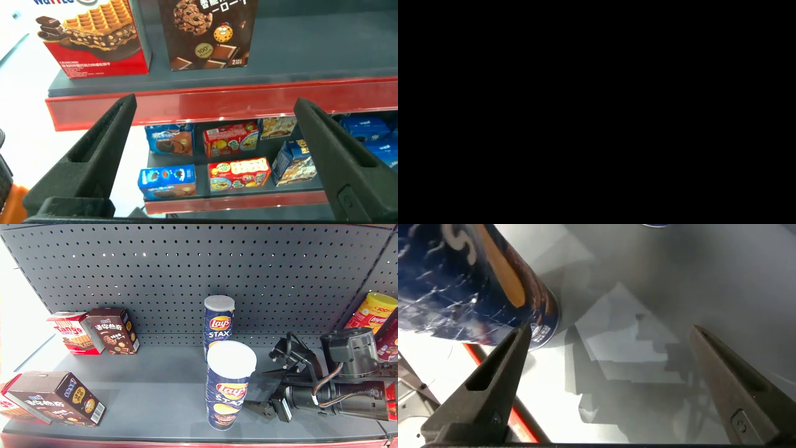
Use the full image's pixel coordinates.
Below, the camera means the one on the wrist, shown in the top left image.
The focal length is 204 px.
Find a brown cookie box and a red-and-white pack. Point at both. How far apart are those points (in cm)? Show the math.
Brown cookie box: at (208, 31), depth ≈ 20.3 cm
Red-and-white pack: at (239, 174), depth ≈ 49.4 cm
Offset in the image plane ≈ 24.5 cm
Depth offset = 49.4 - 20.3 = 29.1 cm
Distance = √(offset in the image plane² + depth offset²) = √(24.5² + 29.1²) = 38.0 cm
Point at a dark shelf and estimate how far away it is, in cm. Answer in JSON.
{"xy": [311, 53], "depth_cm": 25.6}
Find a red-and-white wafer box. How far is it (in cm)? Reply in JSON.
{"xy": [93, 37], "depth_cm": 20.1}
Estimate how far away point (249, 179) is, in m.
0.514
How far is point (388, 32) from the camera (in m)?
0.279
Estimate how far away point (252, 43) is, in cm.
27.2
